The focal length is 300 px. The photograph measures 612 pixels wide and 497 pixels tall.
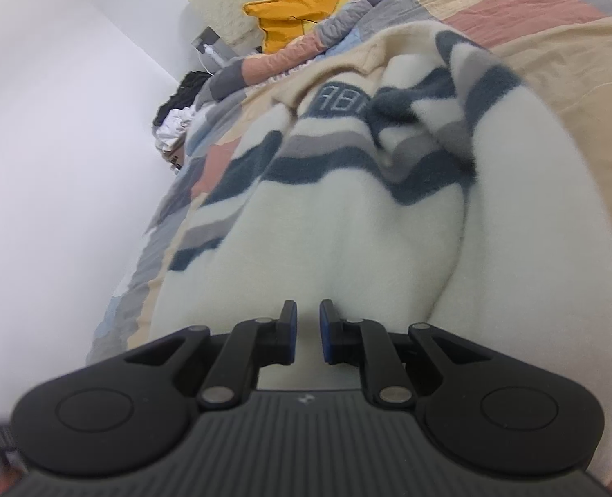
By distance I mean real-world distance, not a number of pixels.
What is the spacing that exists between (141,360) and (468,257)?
181 millimetres

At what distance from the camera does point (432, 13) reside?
1.395 feet

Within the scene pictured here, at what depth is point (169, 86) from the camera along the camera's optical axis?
144.1 centimetres

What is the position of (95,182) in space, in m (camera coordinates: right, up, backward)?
(-0.914, 0.272, -1.062)

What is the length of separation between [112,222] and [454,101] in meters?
1.315

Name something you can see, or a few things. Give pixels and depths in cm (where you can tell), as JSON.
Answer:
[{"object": "sweater", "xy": [344, 236]}, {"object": "quilt", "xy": [568, 76]}, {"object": "white wall", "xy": [58, 145], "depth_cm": 91.1}, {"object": "yellow pillow", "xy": [295, 19], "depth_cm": 82.5}]

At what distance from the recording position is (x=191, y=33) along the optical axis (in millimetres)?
1218

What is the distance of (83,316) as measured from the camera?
3.049 feet

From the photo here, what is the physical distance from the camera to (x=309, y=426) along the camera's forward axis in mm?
50

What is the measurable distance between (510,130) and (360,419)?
15.7 cm

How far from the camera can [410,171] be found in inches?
8.66

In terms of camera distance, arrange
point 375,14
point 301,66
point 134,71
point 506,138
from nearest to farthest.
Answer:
point 506,138 → point 375,14 → point 301,66 → point 134,71

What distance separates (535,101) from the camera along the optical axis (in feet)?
0.380

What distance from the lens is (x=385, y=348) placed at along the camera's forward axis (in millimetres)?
79

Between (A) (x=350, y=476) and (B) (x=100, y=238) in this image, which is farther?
(B) (x=100, y=238)

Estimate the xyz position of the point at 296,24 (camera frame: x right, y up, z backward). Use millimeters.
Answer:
(-36, 763, -834)

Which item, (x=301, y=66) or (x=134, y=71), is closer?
(x=301, y=66)

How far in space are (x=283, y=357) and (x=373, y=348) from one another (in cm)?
3.3
